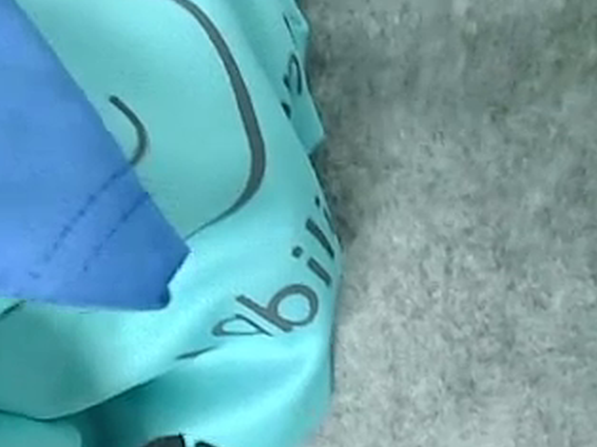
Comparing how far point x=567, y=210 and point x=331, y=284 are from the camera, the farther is point x=567, y=210.
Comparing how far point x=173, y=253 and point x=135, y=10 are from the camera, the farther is point x=135, y=10.
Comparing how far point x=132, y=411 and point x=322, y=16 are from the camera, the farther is point x=322, y=16.
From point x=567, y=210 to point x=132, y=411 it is 13 cm.
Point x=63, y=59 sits 17 cm from the camera.
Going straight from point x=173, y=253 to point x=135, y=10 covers 6 cm.
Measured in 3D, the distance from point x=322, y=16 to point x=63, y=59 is 9 cm.
